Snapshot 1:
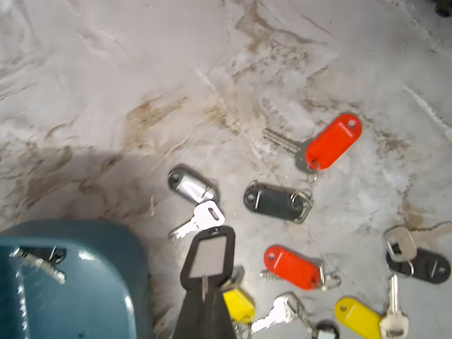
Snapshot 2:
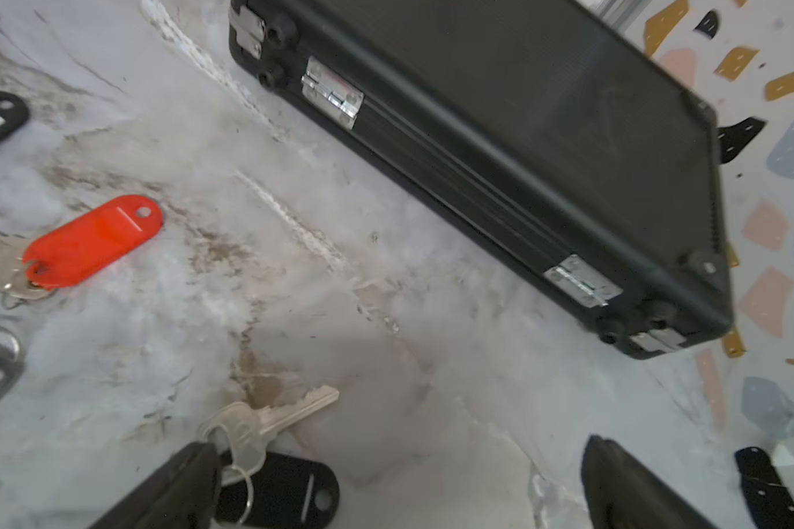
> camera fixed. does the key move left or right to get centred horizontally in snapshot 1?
left
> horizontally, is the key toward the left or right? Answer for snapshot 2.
left
